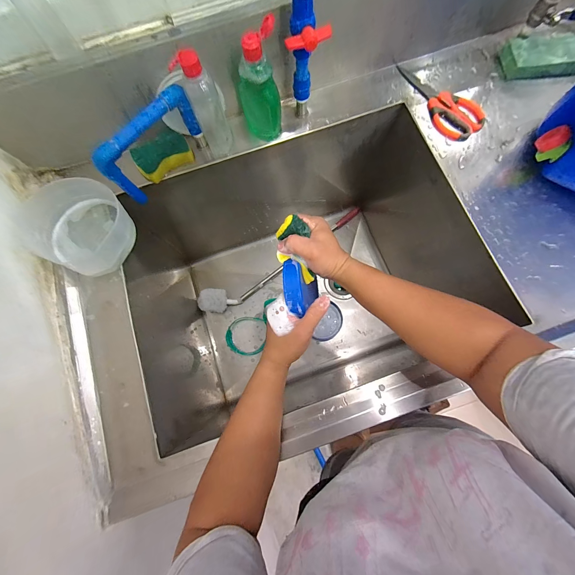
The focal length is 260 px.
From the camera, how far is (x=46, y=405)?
0.35 meters

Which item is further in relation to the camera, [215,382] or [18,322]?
[215,382]

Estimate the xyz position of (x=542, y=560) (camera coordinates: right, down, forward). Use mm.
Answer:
(139, 149, 140)

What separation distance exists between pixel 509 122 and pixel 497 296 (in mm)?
341

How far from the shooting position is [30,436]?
11.85 inches

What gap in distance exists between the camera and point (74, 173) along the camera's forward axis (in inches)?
19.16

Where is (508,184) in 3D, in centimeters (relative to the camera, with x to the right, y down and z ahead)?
(39.3, -18.3, 45.5)

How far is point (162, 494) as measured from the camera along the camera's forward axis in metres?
0.35

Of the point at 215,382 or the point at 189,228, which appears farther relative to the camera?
the point at 189,228

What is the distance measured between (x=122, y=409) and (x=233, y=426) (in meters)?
0.19

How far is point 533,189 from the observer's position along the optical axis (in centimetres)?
45.2

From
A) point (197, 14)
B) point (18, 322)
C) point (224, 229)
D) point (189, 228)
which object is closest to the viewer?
point (18, 322)

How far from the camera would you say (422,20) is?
46.2 cm

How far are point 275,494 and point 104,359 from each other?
0.86 meters

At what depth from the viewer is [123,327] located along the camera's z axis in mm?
417

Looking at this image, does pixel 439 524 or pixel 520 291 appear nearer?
pixel 439 524

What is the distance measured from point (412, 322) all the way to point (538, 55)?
0.60 metres

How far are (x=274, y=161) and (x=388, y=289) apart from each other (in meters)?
0.75

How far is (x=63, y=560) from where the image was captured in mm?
270

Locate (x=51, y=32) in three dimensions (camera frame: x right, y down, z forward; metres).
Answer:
(-0.327, -0.353, 0.354)

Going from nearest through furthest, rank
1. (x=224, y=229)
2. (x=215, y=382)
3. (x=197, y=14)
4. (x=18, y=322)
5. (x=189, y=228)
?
(x=18, y=322), (x=197, y=14), (x=215, y=382), (x=189, y=228), (x=224, y=229)

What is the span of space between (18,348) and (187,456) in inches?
10.86

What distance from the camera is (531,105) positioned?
19.24 inches
